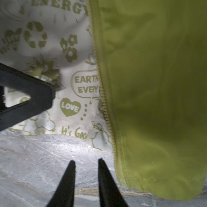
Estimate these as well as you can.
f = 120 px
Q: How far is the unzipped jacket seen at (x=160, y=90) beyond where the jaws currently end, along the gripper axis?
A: 6.0 centimetres.
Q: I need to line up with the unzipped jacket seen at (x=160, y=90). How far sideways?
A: 8.5 centimetres to the right.
